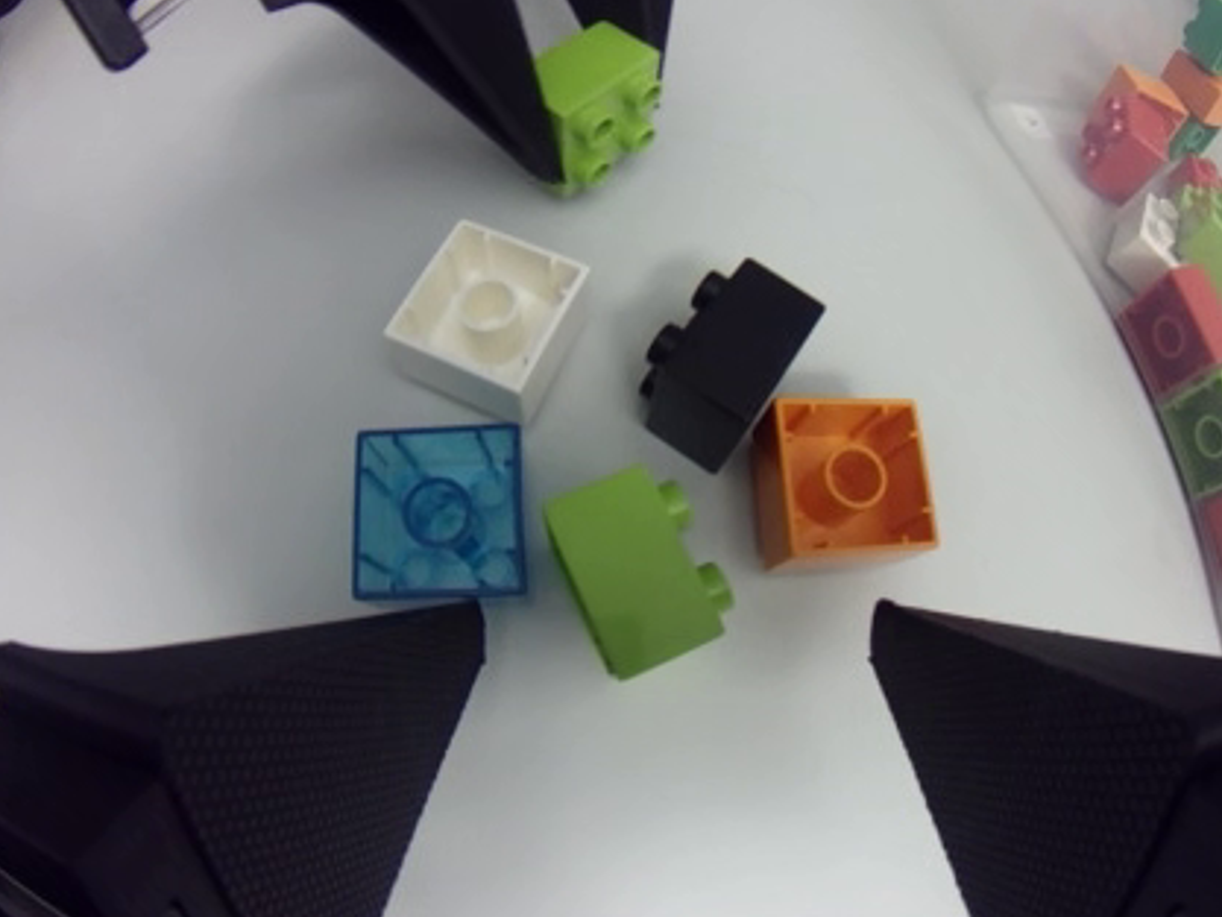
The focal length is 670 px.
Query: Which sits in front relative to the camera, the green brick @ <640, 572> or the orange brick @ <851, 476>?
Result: green brick
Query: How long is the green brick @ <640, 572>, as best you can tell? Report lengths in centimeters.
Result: 3.1
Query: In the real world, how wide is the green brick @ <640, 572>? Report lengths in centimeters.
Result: 2.0
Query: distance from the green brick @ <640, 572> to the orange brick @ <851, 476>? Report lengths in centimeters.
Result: 5.2
